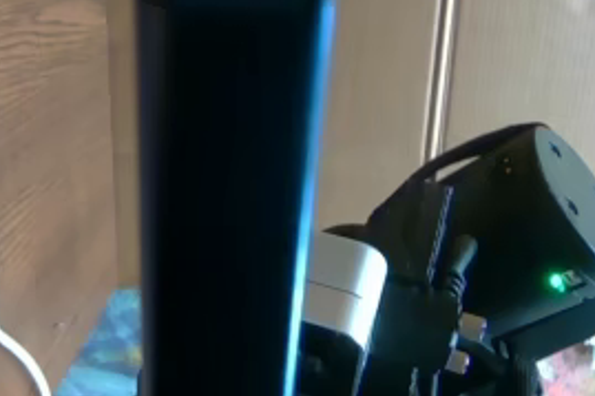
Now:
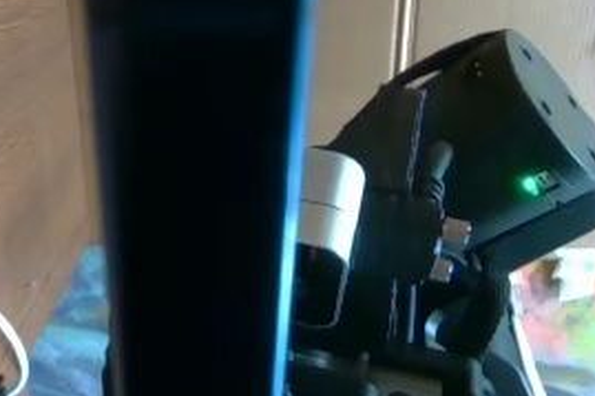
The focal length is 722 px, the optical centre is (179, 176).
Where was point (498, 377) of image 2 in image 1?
out of view
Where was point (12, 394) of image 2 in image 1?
out of view
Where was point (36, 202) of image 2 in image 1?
[68, 244]
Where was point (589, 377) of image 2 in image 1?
out of view
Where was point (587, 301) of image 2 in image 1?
out of view
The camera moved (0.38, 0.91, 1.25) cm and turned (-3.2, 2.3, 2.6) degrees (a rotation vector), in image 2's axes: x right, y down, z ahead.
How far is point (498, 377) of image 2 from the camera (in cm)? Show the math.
In image 1: out of view, so can't triangulate
Depth by eye ≈ 29.0 cm
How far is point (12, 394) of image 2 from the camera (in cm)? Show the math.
In image 1: out of view, so can't triangulate
Depth by eye ≈ 74.3 cm
